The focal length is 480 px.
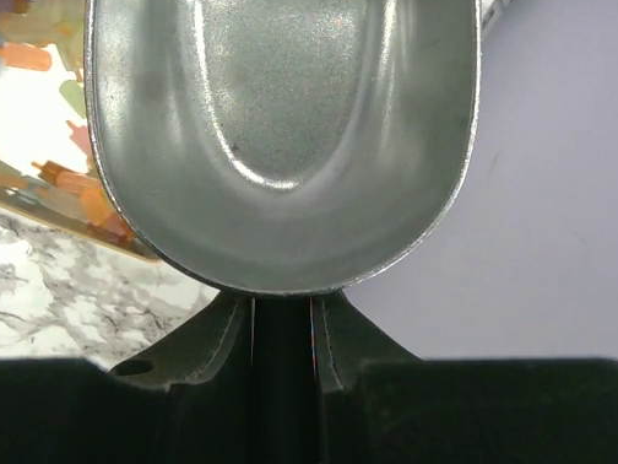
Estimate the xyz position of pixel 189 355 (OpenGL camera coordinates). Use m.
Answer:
(-0.020, -0.021, -0.082)

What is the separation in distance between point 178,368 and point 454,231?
18.54 inches

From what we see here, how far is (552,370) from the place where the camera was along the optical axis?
0.03 metres

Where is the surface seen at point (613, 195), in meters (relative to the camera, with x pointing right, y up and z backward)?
(0.275, 0.033, -0.431)

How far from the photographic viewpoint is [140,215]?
0.10 metres

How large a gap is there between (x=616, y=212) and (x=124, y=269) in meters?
0.43

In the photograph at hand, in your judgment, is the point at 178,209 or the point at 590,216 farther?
the point at 590,216

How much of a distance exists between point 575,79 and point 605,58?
0.113 feet

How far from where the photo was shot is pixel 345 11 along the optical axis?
10.9cm

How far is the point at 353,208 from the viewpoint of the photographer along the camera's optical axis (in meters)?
0.11

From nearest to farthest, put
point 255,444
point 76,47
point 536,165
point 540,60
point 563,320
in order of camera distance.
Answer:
point 255,444, point 76,47, point 563,320, point 536,165, point 540,60

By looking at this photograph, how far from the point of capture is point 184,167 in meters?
0.11

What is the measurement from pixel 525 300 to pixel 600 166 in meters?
0.15

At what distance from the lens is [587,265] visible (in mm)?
419

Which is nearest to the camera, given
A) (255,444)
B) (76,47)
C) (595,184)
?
(255,444)

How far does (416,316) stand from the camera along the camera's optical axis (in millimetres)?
493

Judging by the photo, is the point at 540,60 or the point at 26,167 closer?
the point at 26,167

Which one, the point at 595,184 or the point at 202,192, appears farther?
the point at 595,184

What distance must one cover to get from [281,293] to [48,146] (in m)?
0.29

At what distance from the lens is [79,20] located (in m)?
0.30

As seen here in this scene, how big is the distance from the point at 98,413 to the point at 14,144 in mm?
330

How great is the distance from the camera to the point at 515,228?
0.47m

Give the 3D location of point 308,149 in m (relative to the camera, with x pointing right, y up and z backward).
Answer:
(0.000, 0.020, -0.118)
